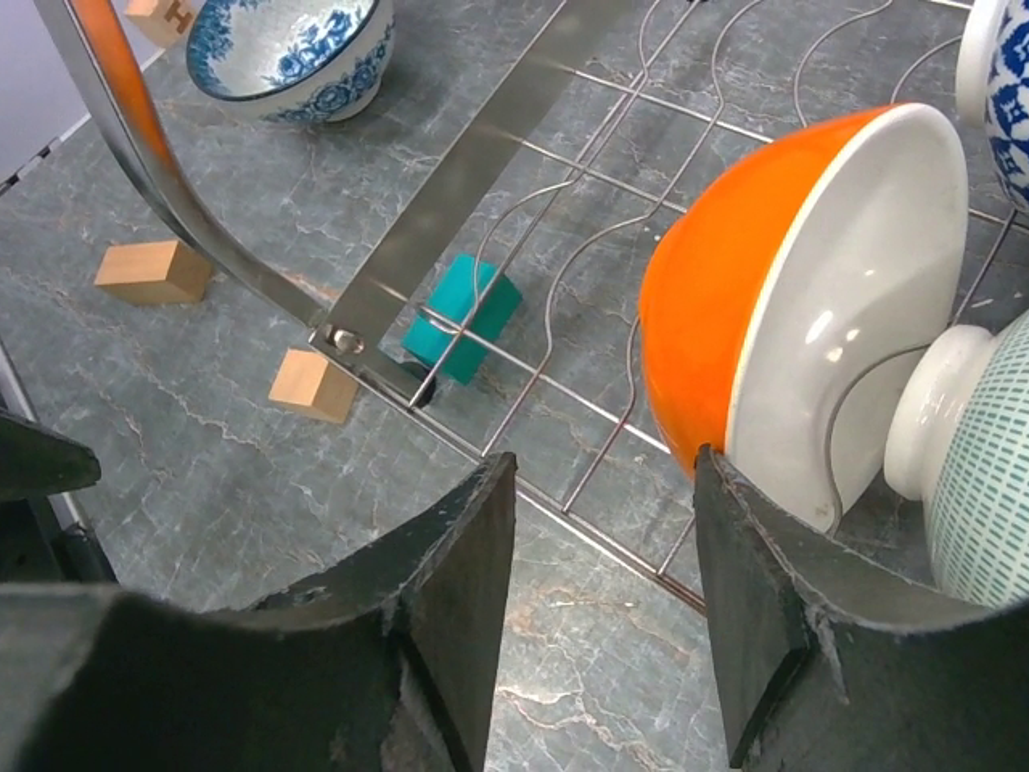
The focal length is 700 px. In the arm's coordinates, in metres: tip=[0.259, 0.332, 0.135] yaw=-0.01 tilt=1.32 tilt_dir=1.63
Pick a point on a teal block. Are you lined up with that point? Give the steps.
Teal block: pixel (467, 357)
Where the gripper would land if lowered vertically: (690, 565)
Gap right in the image ≈ -0.094 m
Gap up in the image ≈ 0.092 m
Image right, in the arm's axes = (cos(yaw), sin(yaw)) = (cos(-0.01), sin(-0.01)) = (1.000, -0.010)
Image up, in the arm's axes = (-sin(yaw), cos(yaw)) = (0.010, 1.000)
Move = gap right · image right + gap up · image up = -0.094 · (1.000, -0.010) + 0.092 · (0.010, 1.000) = (-0.093, 0.093) m
Target = tip + move = (0.259, 0.332) + (-0.093, 0.093) = (0.166, 0.425) m
Length of the move = √((-0.093)² + 0.093²) = 0.132 m
Lined up (within 0.02 m)? 0.132 ≥ 0.02, so no
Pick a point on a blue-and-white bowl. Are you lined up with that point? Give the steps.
Blue-and-white bowl: pixel (286, 57)
Where the gripper would land if lowered vertically: (690, 565)
Gap right in the image ≈ -0.224 m
Gap up in the image ≈ 0.301 m
Image right, in the arm's axes = (cos(yaw), sin(yaw)) = (cos(-0.01), sin(-0.01)) = (1.000, -0.010)
Image up, in the arm's axes = (-sin(yaw), cos(yaw)) = (0.010, 1.000)
Move = gap right · image right + gap up · image up = -0.224 · (1.000, -0.010) + 0.301 · (0.010, 1.000) = (-0.221, 0.303) m
Target = tip + move = (0.259, 0.332) + (-0.221, 0.303) = (0.038, 0.635) m
Length of the move = √((-0.221)² + 0.303²) = 0.375 m
Lined up (within 0.02 m)? 0.375 ≥ 0.02, so no
